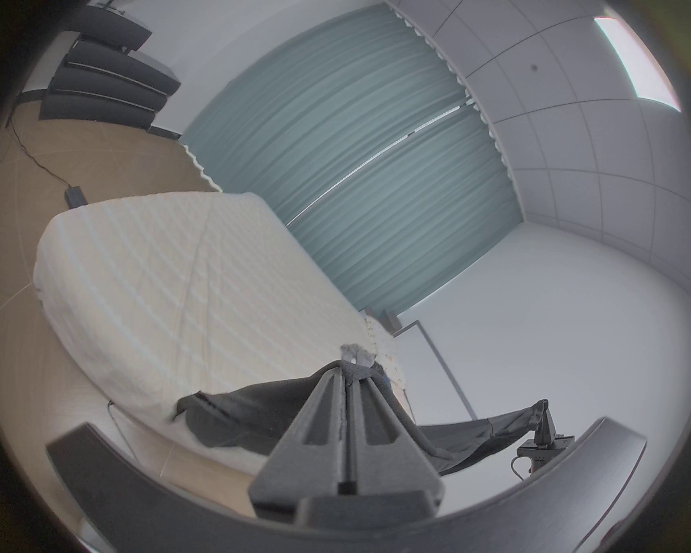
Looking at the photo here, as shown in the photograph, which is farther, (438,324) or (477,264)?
(477,264)

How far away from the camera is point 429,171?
1675 mm

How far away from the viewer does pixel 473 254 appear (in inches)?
81.14

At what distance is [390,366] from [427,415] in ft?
1.601

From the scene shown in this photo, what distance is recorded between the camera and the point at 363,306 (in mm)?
2259

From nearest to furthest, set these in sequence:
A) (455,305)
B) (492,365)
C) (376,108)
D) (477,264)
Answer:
1. (492,365)
2. (376,108)
3. (455,305)
4. (477,264)

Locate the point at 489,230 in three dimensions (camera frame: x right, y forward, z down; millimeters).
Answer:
(1833, 1947, -571)

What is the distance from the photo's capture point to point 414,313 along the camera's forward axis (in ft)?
7.089

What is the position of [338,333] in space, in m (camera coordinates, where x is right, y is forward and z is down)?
(-0.040, 1.143, 0.362)

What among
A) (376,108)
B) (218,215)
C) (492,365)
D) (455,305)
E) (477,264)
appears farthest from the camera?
(477,264)

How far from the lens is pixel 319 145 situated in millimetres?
1545

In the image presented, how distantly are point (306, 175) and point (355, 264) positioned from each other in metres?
1.054

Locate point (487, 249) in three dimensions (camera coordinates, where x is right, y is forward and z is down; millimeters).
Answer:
(1855, 2045, -341)

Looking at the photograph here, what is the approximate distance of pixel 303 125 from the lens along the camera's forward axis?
1.458 m

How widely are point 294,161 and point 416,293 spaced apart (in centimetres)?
201.6

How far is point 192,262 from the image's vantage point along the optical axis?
1.593 ft

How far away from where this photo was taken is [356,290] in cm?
216.6

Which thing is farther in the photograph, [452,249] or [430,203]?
[452,249]

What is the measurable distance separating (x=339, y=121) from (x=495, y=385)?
2.562m

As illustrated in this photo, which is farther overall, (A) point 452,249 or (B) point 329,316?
(A) point 452,249

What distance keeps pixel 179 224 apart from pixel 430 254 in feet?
7.205

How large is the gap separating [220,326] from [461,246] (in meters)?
2.409

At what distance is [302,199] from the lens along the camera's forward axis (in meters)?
1.737
